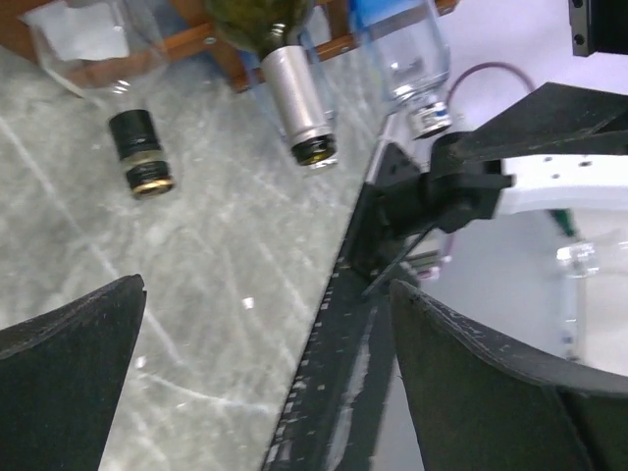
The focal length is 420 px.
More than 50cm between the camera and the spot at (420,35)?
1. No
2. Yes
1
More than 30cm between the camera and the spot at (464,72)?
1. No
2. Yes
2
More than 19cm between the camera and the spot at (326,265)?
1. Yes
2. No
1
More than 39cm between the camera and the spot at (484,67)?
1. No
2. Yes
2
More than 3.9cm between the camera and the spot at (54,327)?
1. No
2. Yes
2
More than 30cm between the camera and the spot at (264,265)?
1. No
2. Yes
2
